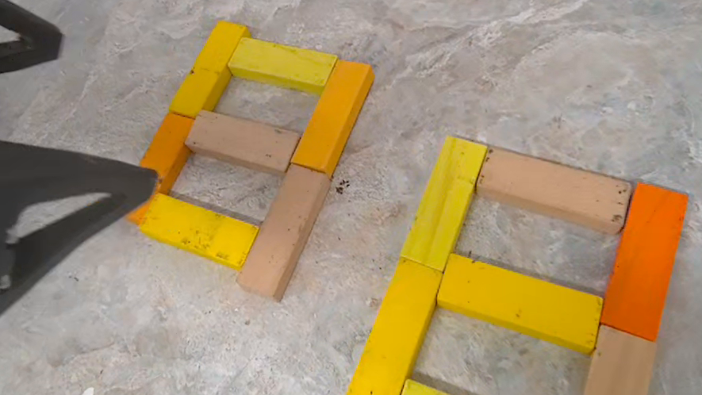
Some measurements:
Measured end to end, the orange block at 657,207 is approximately 3.5 inches.
